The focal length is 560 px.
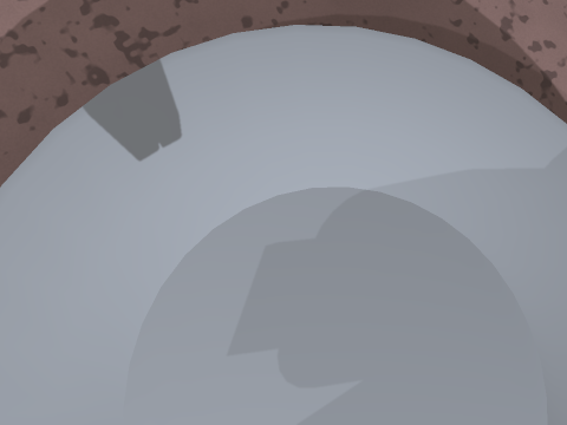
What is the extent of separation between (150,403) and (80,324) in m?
0.030

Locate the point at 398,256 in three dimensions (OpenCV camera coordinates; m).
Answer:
(0.037, 0.014, 0.185)

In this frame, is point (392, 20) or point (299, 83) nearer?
point (299, 83)

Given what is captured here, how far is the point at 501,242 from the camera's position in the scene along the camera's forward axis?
19.2 centimetres

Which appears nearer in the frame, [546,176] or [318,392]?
[318,392]

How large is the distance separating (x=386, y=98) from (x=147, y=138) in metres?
0.079

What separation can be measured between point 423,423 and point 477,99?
106 millimetres

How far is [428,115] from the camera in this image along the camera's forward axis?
0.188 metres

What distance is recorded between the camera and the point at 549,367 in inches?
7.45

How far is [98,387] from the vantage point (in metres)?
0.152

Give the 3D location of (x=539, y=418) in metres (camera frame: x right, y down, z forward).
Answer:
(0.083, 0.067, 0.186)

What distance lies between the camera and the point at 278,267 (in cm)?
17.4

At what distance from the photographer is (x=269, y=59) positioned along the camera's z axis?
174mm

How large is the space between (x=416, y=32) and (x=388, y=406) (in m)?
0.131

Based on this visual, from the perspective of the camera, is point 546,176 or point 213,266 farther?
point 546,176

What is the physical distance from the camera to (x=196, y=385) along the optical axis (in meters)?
0.161

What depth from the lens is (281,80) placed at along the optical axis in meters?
0.176
